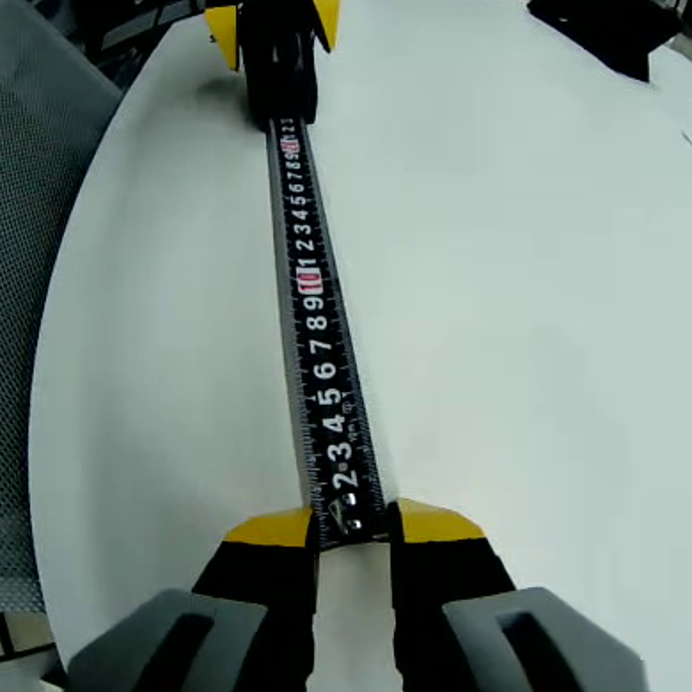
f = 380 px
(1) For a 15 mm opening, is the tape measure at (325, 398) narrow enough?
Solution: No
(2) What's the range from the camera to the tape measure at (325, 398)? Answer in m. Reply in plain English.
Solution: From the lens, the tape measure at (325, 398) is about 0.137 m away.
